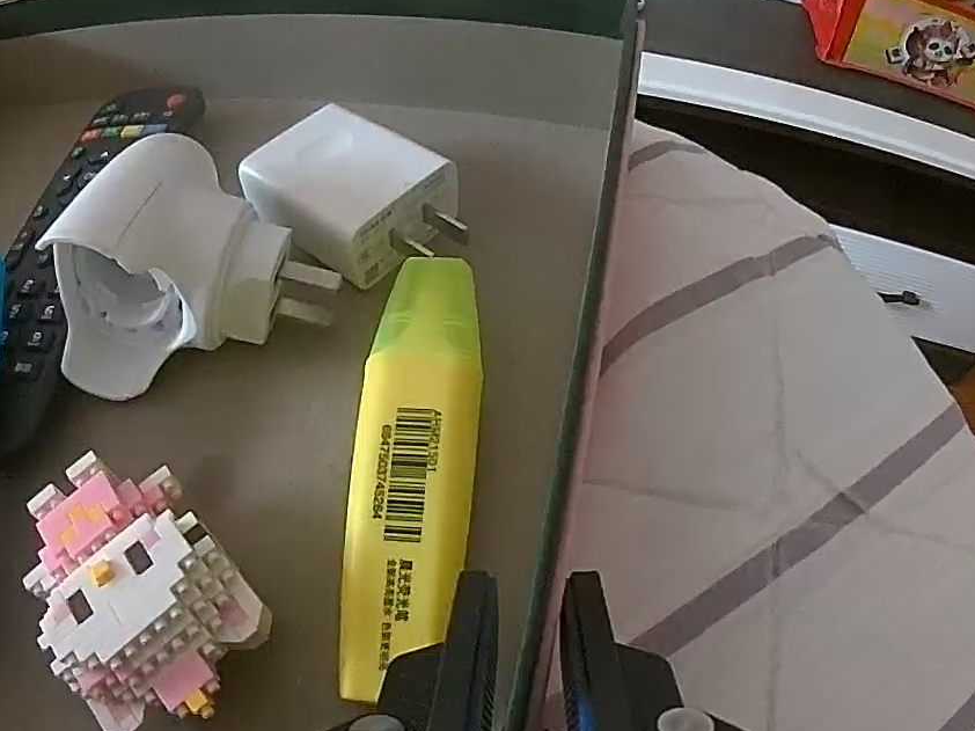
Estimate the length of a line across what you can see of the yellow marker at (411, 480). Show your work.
Physical size ≈ 2.6 cm
Endpoints: (349, 475), (474, 486)
Size in the image = √((474 − 349)² + (486 − 475)²) = 125 px
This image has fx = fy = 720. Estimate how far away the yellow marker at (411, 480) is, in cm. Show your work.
Distance = focal length × physical size ÷ size in the image = 720 × 2.6 ÷ 125 = 15.0 cm
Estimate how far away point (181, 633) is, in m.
0.11
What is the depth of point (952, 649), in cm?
13.8
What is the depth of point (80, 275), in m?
0.15
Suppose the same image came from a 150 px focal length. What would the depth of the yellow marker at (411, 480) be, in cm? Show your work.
Distance = focal length × physical size ÷ size in the image = 150 × 2.6 ÷ 125 = 3.1 cm
